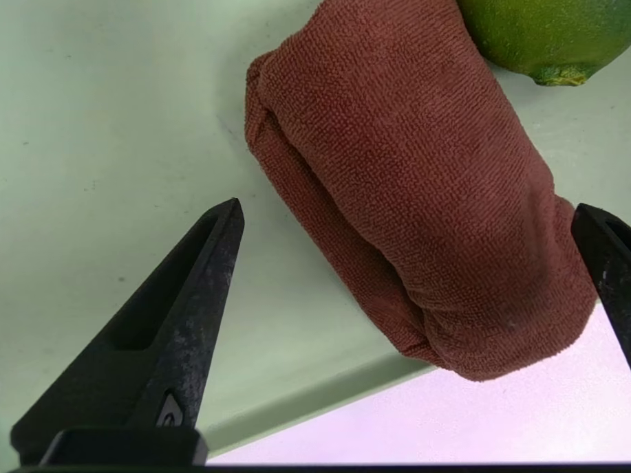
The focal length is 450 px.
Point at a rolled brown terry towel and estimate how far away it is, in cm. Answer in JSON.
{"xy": [407, 212], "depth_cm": 12.5}
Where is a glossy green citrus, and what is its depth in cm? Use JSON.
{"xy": [551, 27], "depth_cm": 12.4}
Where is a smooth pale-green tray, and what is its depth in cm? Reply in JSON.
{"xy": [69, 115], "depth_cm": 17.3}
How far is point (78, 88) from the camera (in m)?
0.171
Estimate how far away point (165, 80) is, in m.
0.172
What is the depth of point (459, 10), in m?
0.133
